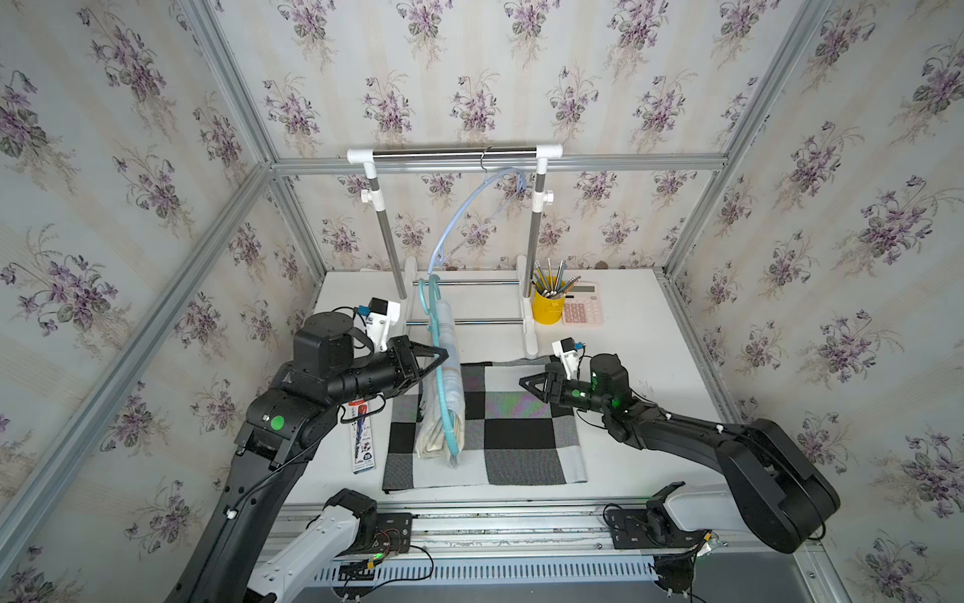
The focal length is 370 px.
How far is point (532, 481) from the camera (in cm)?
80.4
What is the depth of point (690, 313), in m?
1.180
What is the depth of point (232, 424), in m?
0.832
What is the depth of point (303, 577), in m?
0.514
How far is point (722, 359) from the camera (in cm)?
104.0
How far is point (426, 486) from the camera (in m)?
0.800
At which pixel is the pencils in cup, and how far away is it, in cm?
(549, 285), 106.5 cm
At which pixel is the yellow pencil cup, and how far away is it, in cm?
(545, 310), 103.7 cm
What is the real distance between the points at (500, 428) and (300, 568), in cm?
47.9
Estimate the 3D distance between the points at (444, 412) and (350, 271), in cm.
83.9
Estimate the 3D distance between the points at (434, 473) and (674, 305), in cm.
88.0
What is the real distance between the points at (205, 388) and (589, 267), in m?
1.121
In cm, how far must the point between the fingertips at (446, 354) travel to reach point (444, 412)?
9.1
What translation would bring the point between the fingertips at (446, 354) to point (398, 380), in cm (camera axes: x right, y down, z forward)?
-5.9, 2.5, -8.2
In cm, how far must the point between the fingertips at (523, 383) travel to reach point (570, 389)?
11.5
